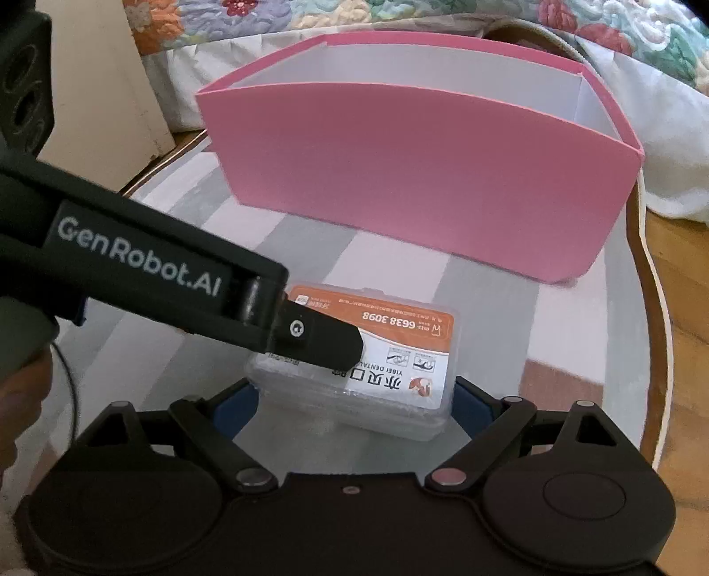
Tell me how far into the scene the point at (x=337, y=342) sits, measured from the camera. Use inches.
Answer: 4.0
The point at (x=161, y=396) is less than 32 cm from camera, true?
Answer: Yep
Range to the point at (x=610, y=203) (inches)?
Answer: 4.7
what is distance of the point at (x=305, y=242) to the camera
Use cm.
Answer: 23.7
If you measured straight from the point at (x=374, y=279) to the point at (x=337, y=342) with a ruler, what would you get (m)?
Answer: 0.113
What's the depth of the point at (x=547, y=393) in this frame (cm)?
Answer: 15.1
